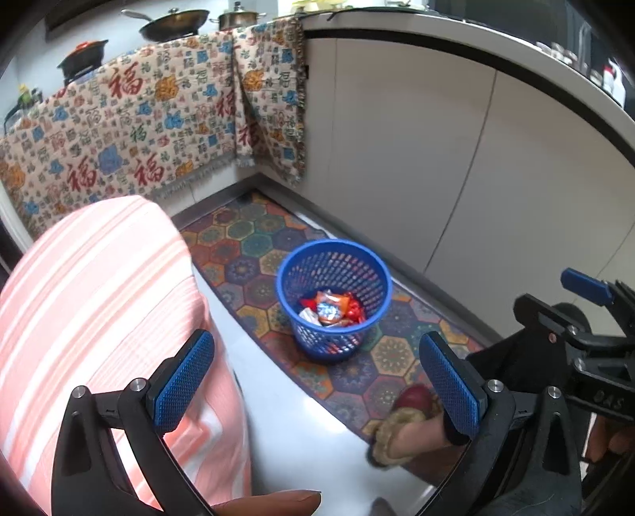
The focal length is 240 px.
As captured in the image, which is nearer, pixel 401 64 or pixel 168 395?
pixel 168 395

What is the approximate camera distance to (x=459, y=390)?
0.068 m

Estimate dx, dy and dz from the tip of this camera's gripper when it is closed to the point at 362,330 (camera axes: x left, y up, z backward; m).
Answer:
(-0.093, -0.095, -0.334)

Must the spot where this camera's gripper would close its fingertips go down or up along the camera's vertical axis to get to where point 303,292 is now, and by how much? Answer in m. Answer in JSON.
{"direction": "down", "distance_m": 0.043}

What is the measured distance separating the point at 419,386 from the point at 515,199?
0.530 m

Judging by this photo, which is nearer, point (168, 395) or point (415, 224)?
point (168, 395)

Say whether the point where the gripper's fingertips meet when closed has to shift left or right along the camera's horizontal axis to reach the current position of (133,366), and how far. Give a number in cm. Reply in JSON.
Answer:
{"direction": "left", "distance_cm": 19.3}

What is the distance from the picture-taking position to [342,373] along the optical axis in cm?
63.2

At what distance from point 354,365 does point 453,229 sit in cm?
45.5

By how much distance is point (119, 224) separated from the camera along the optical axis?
0.328 m

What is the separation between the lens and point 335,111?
1.942ft

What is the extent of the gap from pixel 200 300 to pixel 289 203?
84.6 cm

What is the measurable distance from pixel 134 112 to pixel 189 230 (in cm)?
58.0

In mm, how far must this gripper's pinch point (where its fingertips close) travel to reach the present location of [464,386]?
83

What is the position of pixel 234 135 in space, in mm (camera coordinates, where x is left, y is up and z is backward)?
(333, 524, -864)

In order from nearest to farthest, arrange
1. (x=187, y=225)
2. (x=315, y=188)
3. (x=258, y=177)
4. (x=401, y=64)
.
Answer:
(x=401, y=64)
(x=315, y=188)
(x=187, y=225)
(x=258, y=177)

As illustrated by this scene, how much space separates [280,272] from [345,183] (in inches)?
14.65

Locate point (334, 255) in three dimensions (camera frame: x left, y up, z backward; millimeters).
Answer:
(-47, 21, -621)

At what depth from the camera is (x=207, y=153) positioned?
832 mm

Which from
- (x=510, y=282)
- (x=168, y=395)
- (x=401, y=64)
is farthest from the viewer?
(x=510, y=282)

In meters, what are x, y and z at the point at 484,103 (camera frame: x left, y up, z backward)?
(-0.329, 0.313, -0.313)

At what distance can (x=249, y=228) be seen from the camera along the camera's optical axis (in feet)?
3.236

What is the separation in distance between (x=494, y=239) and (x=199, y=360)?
60.4 cm

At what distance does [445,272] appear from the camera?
627 mm

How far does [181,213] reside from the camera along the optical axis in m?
0.931

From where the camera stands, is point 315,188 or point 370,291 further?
point 315,188

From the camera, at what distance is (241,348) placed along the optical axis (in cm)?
66.2
